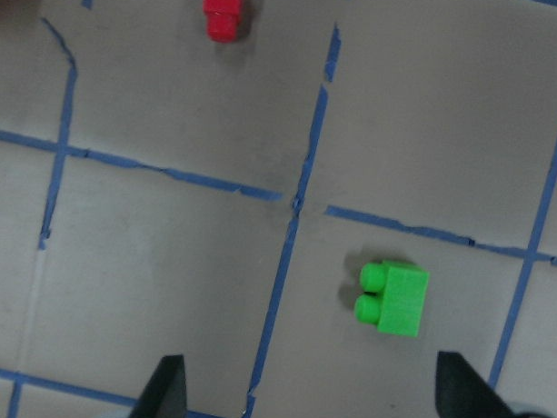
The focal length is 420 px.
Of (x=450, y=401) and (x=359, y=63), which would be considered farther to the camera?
(x=359, y=63)

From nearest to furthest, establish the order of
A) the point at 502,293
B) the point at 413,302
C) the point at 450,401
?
the point at 450,401 < the point at 413,302 < the point at 502,293

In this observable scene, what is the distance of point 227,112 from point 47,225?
212 millimetres

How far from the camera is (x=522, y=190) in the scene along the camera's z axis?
416 mm

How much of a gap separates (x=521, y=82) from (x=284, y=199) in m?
0.25

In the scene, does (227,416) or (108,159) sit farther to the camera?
(227,416)

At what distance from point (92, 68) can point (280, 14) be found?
0.19 metres

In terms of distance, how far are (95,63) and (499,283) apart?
45.1cm

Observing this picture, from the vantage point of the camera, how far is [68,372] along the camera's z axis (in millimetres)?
436

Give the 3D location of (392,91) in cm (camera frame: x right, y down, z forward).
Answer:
(11.0, -11.3, 40.6)

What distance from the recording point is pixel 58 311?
0.43m

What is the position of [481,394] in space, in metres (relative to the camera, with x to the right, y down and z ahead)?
(0.056, 0.051, 0.115)

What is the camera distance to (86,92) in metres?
0.41

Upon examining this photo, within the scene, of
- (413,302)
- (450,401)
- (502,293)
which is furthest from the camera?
(502,293)

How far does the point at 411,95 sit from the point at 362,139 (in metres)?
0.06

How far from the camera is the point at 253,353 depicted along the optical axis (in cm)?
43.3

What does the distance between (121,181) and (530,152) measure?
0.40 metres

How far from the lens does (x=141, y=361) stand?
43.4 cm

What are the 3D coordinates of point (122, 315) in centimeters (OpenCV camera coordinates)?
(-15.9, 10.9, 42.9)

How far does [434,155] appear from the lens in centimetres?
41.2

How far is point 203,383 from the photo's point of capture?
0.44 m

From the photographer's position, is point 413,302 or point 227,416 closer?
point 413,302

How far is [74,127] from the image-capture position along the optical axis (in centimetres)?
41.0
